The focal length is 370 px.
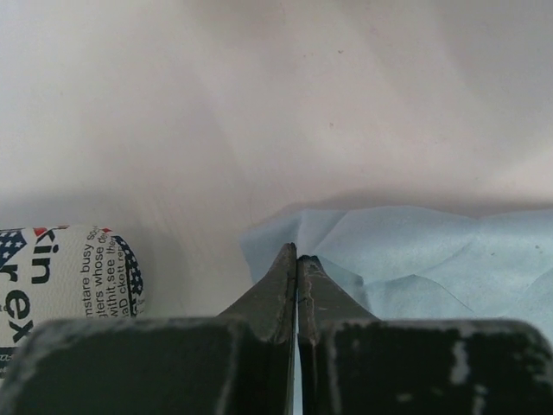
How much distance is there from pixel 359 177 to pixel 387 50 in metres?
0.06

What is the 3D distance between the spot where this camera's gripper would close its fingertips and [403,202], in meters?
0.05

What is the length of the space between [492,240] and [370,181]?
0.172ft

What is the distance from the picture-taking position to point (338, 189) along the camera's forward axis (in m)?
0.16

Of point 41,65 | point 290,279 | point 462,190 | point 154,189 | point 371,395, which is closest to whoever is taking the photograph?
point 371,395

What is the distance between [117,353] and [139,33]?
189mm

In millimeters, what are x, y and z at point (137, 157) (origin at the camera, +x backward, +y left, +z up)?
(-181, 65, 23)

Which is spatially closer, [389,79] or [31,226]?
[389,79]

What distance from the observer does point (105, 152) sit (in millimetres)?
185

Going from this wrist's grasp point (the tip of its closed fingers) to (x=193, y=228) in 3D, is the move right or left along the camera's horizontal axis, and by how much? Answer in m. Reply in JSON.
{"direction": "left", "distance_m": 0.046}

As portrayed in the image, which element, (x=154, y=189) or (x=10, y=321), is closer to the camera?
(x=10, y=321)

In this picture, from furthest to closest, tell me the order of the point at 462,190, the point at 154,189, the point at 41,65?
the point at 41,65 > the point at 154,189 > the point at 462,190

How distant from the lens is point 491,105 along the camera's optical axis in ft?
0.48

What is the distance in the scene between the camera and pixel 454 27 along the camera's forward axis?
0.15 metres

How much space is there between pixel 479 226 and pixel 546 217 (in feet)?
0.08

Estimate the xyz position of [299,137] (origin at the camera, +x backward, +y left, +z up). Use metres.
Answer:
(-0.164, -0.010, 0.031)

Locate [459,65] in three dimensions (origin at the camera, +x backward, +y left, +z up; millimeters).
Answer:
(-150, -76, 59)

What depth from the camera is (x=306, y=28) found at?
0.17 metres

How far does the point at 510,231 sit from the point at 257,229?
101 millimetres

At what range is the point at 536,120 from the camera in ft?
0.46

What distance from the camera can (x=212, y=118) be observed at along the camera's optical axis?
0.17m

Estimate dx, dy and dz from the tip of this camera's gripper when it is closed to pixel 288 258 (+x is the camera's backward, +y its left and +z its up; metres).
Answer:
(0.025, 0.005, 0.002)

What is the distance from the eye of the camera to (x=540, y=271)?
0.13m

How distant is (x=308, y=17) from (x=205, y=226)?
105 millimetres

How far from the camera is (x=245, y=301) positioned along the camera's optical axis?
0.09 metres

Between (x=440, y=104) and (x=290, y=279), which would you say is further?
(x=440, y=104)

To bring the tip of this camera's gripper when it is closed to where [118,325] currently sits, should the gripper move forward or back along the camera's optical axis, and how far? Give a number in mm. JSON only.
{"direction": "back", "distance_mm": 114}
